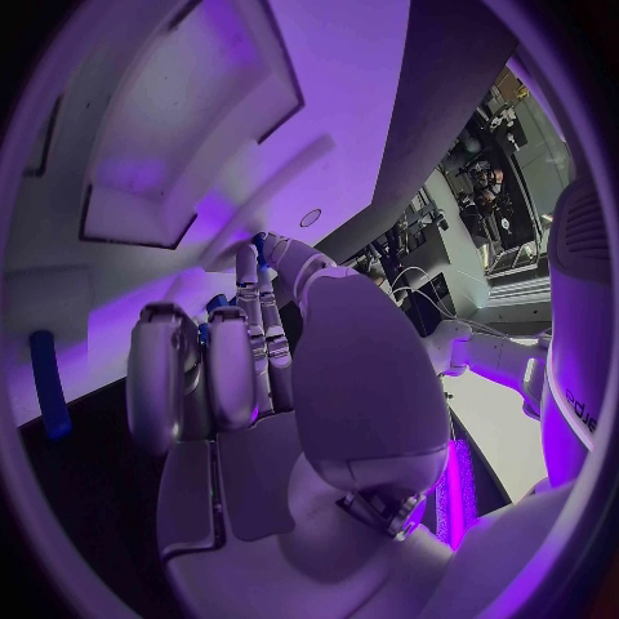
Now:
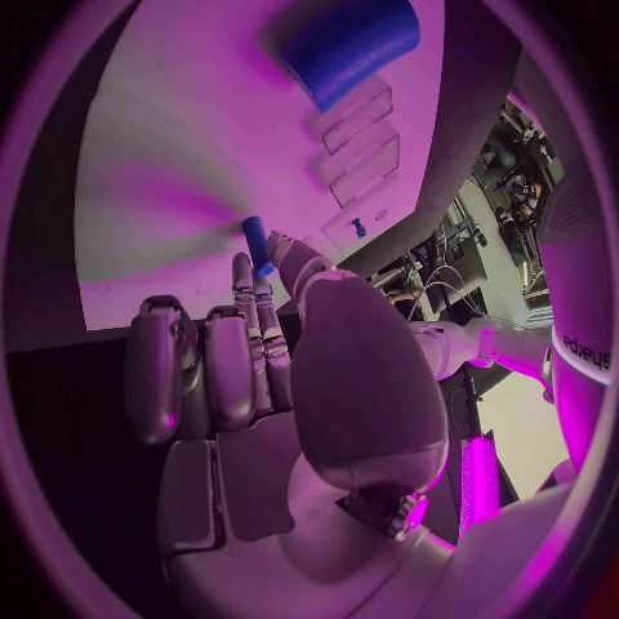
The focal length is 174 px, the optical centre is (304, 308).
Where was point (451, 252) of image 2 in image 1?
[413, 238]
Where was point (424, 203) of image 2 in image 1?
[385, 193]
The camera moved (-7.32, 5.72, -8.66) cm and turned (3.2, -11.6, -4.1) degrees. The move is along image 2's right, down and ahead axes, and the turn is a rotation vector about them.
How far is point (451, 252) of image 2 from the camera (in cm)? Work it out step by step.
Match in image 1: (413, 238)
Lens distortion: too large to triangulate
Estimated depth ≈ 113.4 cm
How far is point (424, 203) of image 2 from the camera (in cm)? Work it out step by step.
Match in image 1: (385, 193)
Lens distortion: too large to triangulate
Estimated depth ≈ 28.6 cm
